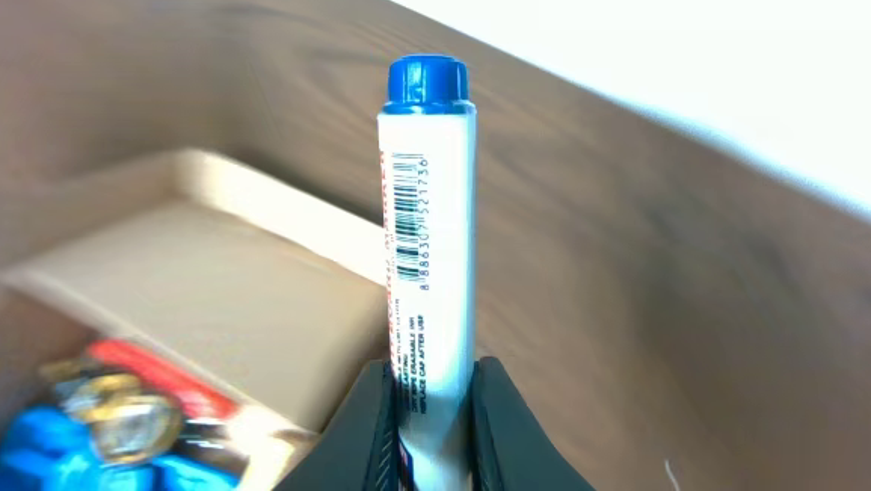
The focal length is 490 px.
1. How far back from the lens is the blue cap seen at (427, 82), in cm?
6.7 centimetres, roughly.
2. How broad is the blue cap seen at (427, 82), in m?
Looks like 0.011 metres.
